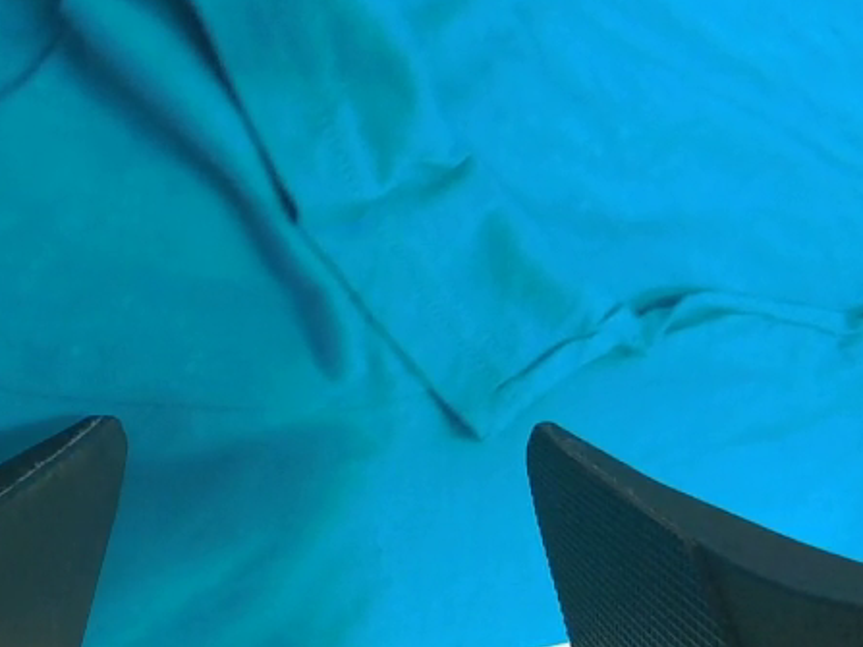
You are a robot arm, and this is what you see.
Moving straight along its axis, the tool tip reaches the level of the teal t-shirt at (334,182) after 5.1 centimeters.
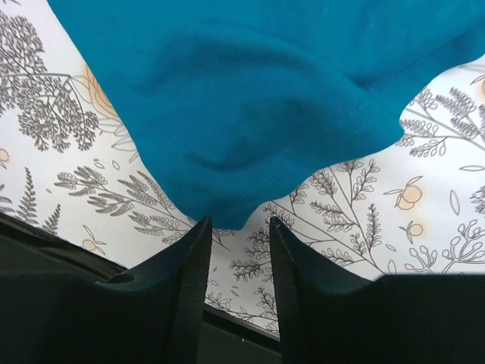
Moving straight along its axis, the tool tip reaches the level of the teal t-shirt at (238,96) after 4.4 centimeters.
